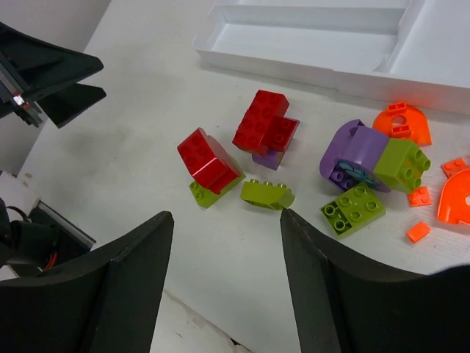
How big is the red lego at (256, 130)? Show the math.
Physical size ≈ 6.4 cm
Edge pixels: (247, 151), (274, 92)
Apparent size = √((274 − 247)² + (151 − 92)²) = 65 px
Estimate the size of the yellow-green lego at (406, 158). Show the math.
Physical size ≈ 3.8 cm
Edge pixels: (391, 187), (415, 143)
Apparent size = √((415 − 391)² + (187 − 143)²) = 50 px
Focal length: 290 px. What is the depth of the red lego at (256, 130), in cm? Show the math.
Depth = focal length × physical size / apparent size = 290 × 6.4 / 65 = 28.6 cm
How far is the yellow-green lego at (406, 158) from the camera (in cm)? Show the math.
Depth = focal length × physical size / apparent size = 290 × 3.8 / 50 = 22.0 cm
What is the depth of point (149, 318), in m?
0.108
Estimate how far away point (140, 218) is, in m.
0.404
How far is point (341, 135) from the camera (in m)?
0.272
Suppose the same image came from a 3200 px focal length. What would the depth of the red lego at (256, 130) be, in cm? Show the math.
Depth = focal length × physical size / apparent size = 3200 × 6.4 / 65 = 315.1 cm
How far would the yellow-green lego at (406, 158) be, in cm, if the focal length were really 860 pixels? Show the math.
Depth = focal length × physical size / apparent size = 860 × 3.8 / 50 = 65.4 cm
